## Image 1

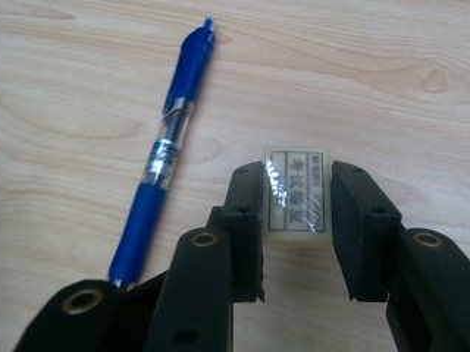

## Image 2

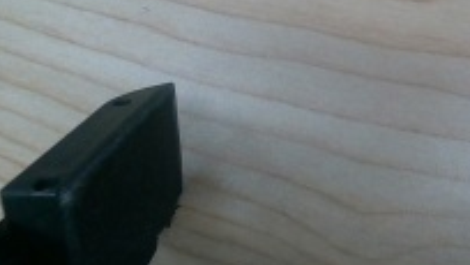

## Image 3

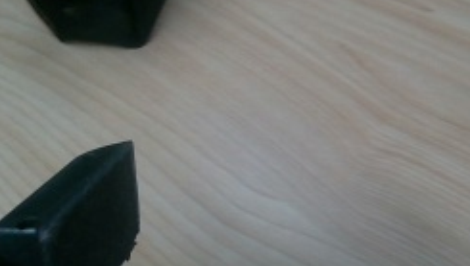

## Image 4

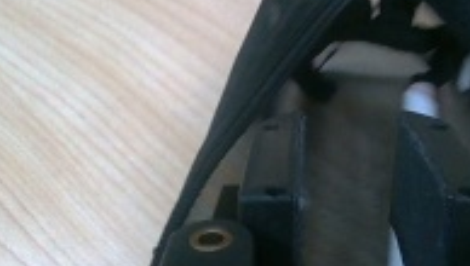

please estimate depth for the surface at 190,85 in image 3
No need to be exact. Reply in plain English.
Depth: 22 centimeters.
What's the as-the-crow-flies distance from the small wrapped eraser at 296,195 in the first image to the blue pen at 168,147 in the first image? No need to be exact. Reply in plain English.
Just about 6 centimeters.
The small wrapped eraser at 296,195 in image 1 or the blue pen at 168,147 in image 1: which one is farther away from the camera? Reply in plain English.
The blue pen is further.
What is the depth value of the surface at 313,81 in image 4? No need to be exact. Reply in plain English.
20 centimeters from the camera.
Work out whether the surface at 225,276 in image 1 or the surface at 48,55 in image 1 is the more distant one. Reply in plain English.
The surface at 48,55 in image 1 is the more distant one.
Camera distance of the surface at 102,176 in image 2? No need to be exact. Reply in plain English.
Its depth is about 7 centimeters.
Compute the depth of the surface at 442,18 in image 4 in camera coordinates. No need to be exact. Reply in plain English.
Maybe 14 centimeters.
